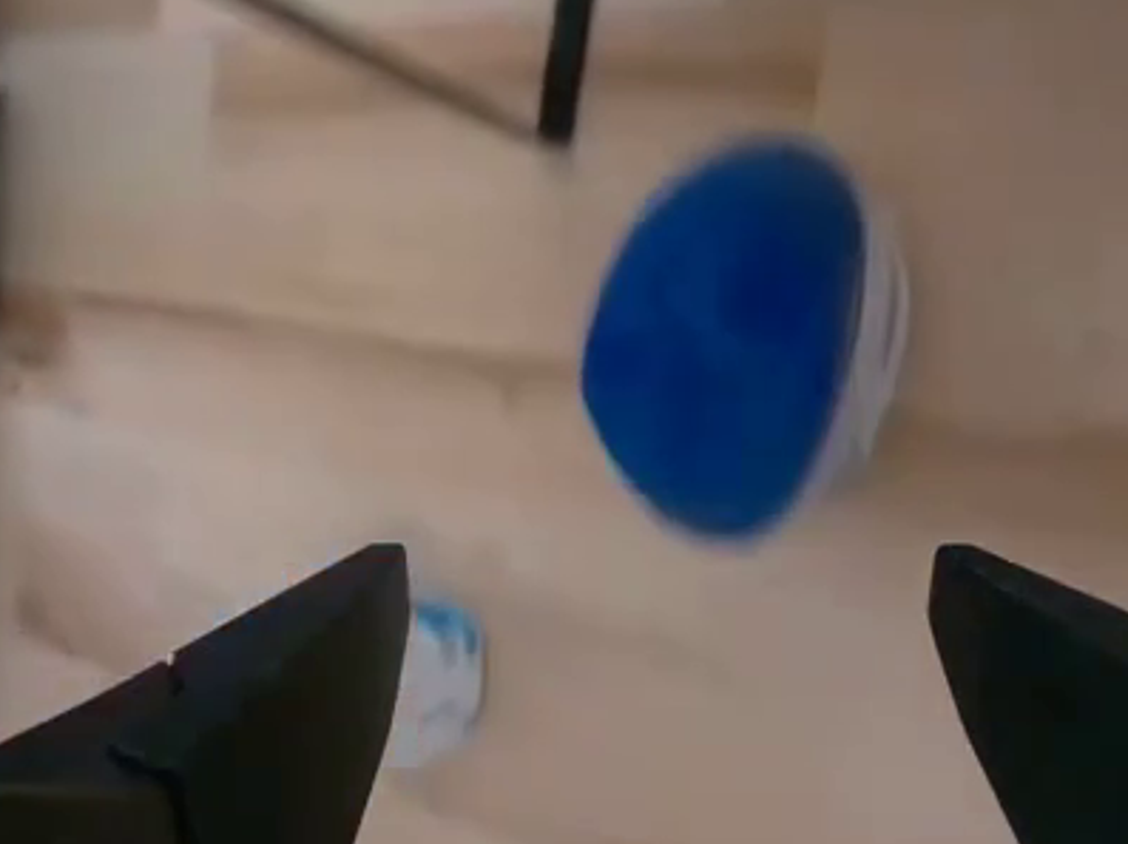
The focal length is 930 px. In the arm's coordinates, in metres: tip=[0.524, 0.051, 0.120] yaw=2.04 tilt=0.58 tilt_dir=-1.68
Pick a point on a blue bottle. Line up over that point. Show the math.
Blue bottle: at (734, 379)
Going straight down, the gripper lands at: (818, 509)
Gap right in the picture ≈ -0.005 m
Gap up in the picture ≈ 0.023 m
Picture right, in the arm's axes = (cos(yaw), sin(yaw)) = (cos(2.04), sin(2.04)) = (-0.452, 0.892)
Picture up, in the arm's axes = (-sin(yaw), cos(yaw)) = (-0.892, -0.452)
Move = gap right × picture right + gap up × picture up = -0.005 × (-0.452, 0.892) + 0.023 × (-0.892, -0.452) = (-0.018, -0.015) m
Target = tip + move = (0.524, 0.051) + (-0.018, -0.015) = (0.506, 0.036) m
Distance to move = √((-0.018)² + (-0.015)²) = 0.023 m
Lined up to begin with (within 0.02 m)? 0.023 ≥ 0.02, so no
